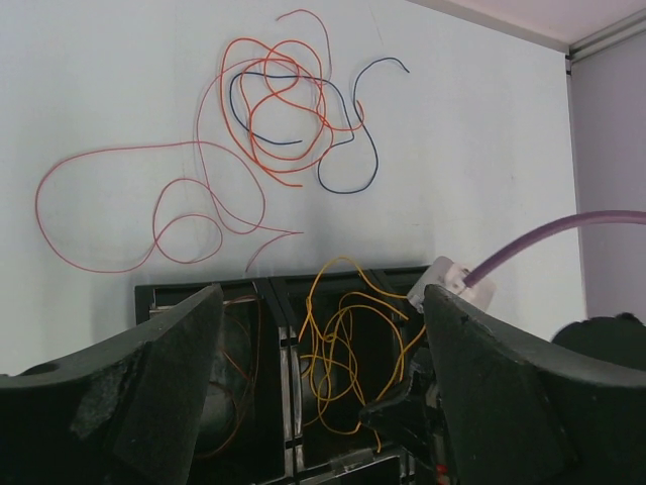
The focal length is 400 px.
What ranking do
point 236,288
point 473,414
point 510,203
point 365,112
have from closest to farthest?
point 473,414, point 236,288, point 365,112, point 510,203

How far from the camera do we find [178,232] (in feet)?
1.26

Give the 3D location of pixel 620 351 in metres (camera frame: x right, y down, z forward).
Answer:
(0.144, 0.052, 0.192)

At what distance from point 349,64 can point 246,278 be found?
0.965 ft

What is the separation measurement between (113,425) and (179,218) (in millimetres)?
334

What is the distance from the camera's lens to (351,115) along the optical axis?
1.601ft

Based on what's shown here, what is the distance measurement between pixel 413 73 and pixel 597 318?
0.43 meters

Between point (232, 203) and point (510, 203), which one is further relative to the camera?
point (510, 203)

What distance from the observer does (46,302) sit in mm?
332

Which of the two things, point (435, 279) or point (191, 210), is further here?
point (191, 210)

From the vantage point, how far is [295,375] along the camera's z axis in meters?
0.35

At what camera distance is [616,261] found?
28.18 inches

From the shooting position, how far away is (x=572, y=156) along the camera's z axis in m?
0.72

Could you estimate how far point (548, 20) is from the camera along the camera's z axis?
0.67m

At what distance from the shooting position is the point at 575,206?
71.0 centimetres

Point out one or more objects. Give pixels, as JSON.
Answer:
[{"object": "dark blue cable", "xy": [352, 138]}]

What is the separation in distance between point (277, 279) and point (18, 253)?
8.67 inches

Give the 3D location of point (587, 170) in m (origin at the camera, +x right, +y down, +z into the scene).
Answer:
(0.507, -0.146, 0.757)
